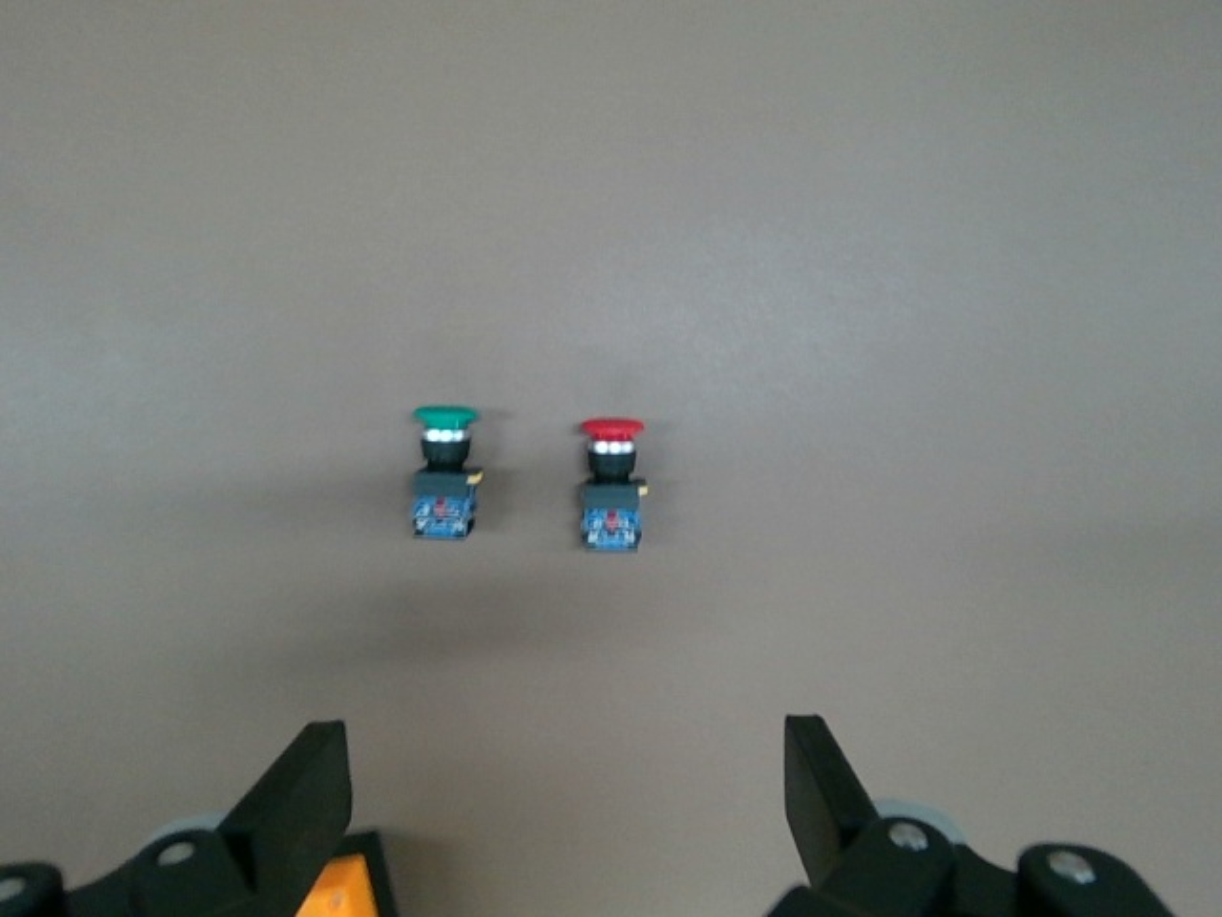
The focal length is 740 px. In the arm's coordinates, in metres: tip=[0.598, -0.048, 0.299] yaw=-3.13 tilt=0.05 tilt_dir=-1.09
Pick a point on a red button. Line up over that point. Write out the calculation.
Red button: at (611, 490)
Going straight down, the gripper lands at: (603, 529)
Error right in the picture ≈ 0.005 m
Error up in the picture ≈ 0.023 m
Picture right, in the arm's axes = (cos(yaw), sin(yaw)) = (cos(-3.13), sin(-3.13)) = (-1.000, -0.012)
Picture up, in the arm's axes = (-sin(yaw), cos(yaw)) = (0.012, -1.000)
Move = error right × picture right + error up × picture up = 0.005 × (-1.000, -0.012) + 0.023 × (0.012, -1.000) = (-0.005, -0.023) m
Goal = tip + move = (0.598, -0.048) + (-0.005, -0.023) = (0.593, -0.071) m
Length of the move = √((-0.005)² + (-0.023)²) = 0.024 m
Lined up before moving (within 0.02 m)? 0.024 ≥ 0.02, so no
